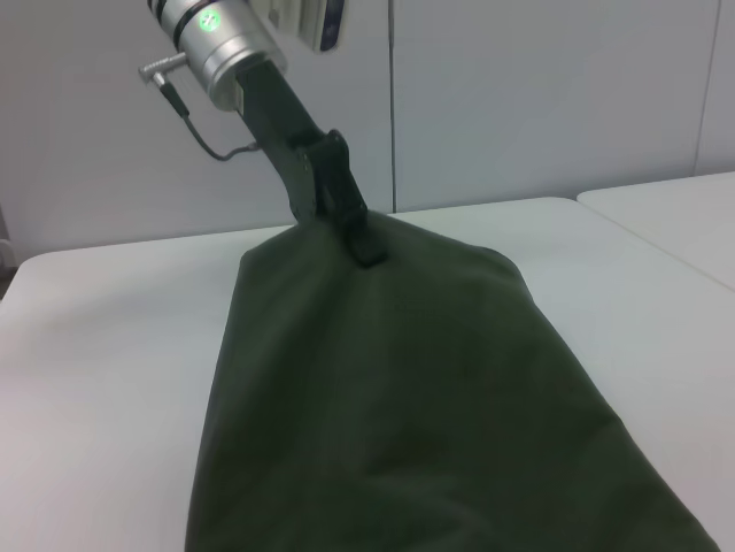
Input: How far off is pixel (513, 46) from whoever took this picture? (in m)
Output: ~0.754 meters.
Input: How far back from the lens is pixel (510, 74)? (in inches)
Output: ~30.2 inches.
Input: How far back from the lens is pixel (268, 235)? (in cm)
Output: ~74.3 centimeters.
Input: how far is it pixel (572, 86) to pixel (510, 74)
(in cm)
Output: ~7.9 centimeters.
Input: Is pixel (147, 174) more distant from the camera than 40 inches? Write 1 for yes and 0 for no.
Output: 0
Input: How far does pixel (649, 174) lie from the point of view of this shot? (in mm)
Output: ~869 millimeters.
